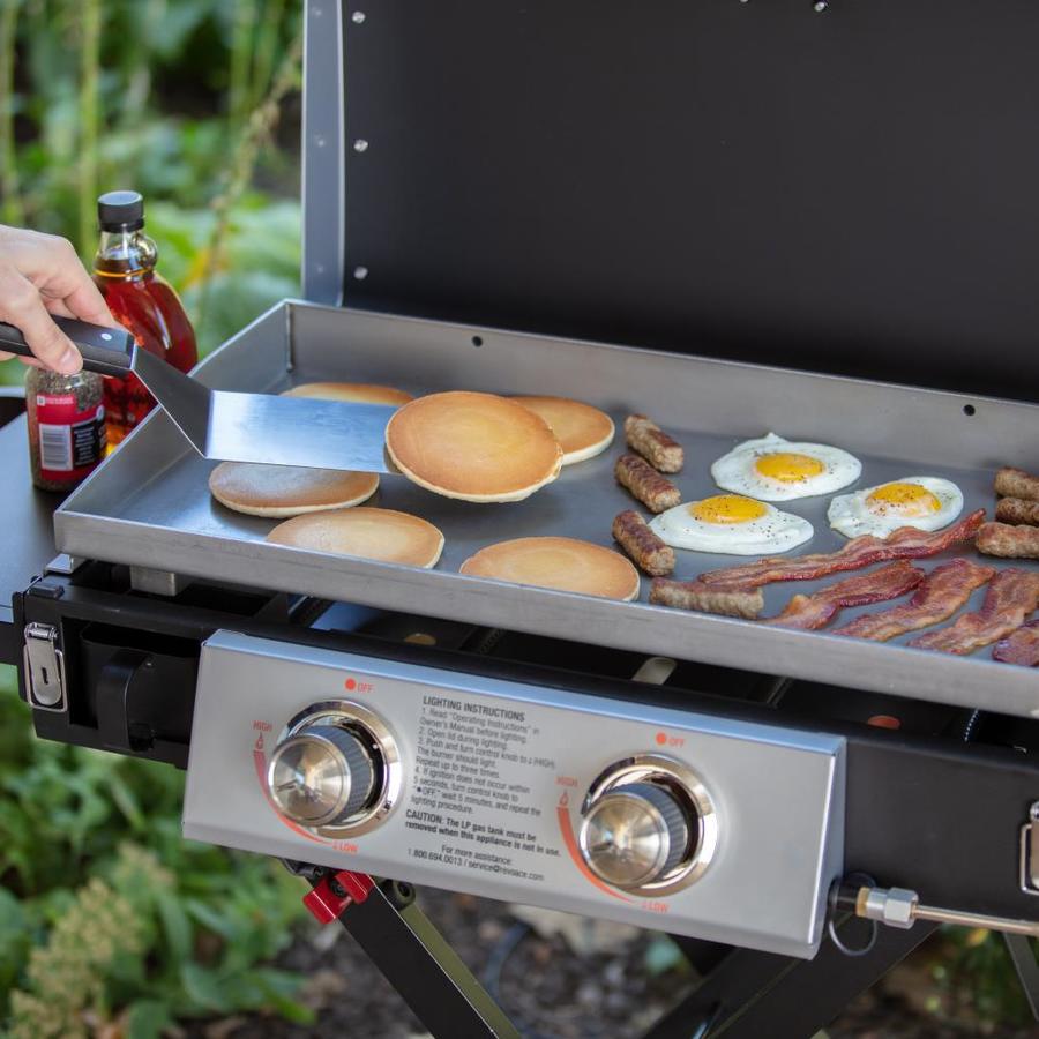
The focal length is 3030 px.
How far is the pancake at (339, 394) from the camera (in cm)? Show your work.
Edge pixels: (290, 388), (411, 399)
True size ≈ 8.3 cm
Size in pixels = sqrt((411 - 290)^2 + (399 - 388)^2) = 121 px
Distance = focal length * true size / size in pixels = 3030 * 8.3 / 121 = 207.8 cm
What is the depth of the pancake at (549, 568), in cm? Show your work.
Edge pixels: (467, 559), (639, 587)
True size ≈ 10.7 cm
Size in pixels = sqrt((639 - 467)^2 + (587 - 559)^2) = 174 px
Distance = focal length * true size / size in pixels = 3030 * 10.7 / 174 = 186.3 cm
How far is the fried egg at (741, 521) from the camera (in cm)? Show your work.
Edge pixels: (649, 521), (813, 534)
True size ≈ 10.5 cm
Size in pixels = sqrt((813 - 649)^2 + (534 - 521)^2) = 165 px
Distance = focal length * true size / size in pixels = 3030 * 10.5 / 165 = 192.8 cm
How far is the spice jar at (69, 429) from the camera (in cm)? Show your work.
Edge pixels: (61, 375), (66, 492)
True size ≈ 7.7 cm
Size in pixels = sqrt((66 - 61)^2 + (492 - 375)^2) = 117 px
Distance = focal length * true size / size in pixels = 3030 * 7.7 / 117 = 199.4 cm
